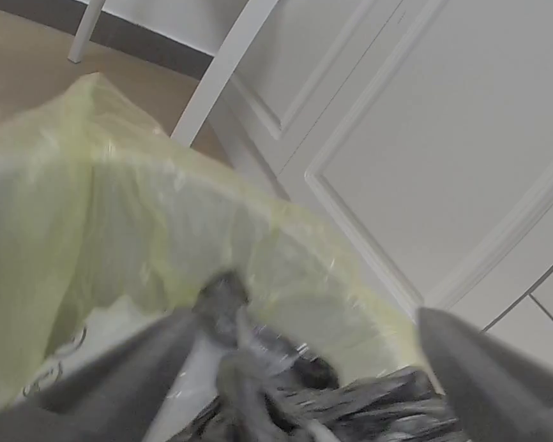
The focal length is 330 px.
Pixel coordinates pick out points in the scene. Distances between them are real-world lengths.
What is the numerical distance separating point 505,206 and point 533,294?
0.104 metres

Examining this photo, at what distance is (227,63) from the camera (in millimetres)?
320

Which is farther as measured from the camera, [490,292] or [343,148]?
[343,148]

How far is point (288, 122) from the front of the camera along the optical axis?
59.0 cm

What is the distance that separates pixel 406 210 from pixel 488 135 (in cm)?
14.4

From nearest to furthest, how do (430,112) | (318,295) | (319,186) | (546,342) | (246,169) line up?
(318,295), (546,342), (430,112), (319,186), (246,169)

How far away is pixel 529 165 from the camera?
0.308 meters

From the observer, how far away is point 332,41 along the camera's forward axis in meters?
0.519

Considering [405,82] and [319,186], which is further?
[319,186]

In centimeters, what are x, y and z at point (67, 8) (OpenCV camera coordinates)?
(-55.9, -51.5, 66.0)

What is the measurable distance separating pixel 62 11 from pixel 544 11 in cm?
101.4

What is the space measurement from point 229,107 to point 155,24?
1.198ft

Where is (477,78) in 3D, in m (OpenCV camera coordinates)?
(0.255, -0.170, 0.346)

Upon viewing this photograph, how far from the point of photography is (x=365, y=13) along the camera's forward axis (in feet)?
1.536

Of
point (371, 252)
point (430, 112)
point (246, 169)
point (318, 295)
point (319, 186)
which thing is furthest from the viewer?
point (246, 169)

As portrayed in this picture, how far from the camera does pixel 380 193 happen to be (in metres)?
0.453

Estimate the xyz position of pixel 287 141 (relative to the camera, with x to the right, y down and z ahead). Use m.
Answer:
(0.020, -0.143, 0.590)

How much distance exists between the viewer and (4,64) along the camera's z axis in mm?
480

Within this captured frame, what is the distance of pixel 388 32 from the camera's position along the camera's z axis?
438 mm

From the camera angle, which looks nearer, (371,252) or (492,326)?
(492,326)

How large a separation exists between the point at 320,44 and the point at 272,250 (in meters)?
0.486

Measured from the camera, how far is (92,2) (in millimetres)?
556

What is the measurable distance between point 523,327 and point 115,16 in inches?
41.64
